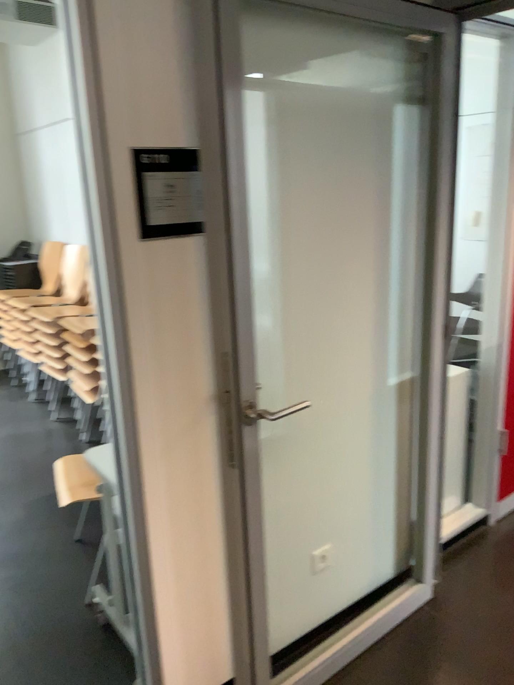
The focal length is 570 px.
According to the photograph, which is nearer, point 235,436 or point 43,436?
point 235,436

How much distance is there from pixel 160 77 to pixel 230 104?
17cm

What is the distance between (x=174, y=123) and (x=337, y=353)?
93cm

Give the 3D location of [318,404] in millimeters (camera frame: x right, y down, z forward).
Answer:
(209, 230, 1900)

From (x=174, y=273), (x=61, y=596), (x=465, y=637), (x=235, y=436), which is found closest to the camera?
(x=174, y=273)

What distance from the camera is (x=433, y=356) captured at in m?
2.14

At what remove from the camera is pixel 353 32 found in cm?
162

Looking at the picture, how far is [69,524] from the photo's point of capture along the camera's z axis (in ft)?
9.48

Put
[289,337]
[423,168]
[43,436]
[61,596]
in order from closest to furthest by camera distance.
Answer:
[289,337]
[423,168]
[61,596]
[43,436]

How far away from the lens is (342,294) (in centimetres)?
188

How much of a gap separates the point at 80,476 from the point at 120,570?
16.4 inches

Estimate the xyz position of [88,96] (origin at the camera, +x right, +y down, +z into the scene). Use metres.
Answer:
(-0.38, -0.54, 1.29)

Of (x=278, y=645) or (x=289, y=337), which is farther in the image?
(x=278, y=645)

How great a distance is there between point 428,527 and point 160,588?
108cm

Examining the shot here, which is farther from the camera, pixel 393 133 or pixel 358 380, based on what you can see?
pixel 358 380

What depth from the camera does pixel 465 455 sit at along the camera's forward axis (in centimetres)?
271

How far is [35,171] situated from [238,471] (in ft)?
11.8

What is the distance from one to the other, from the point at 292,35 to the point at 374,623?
6.43 feet

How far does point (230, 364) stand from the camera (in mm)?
1563

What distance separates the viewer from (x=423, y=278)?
6.71 feet

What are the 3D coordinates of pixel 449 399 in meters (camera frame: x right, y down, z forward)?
(0.91, 0.30, 2.69)

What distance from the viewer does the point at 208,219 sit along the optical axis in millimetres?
1409

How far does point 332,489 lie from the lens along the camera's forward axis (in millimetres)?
2035
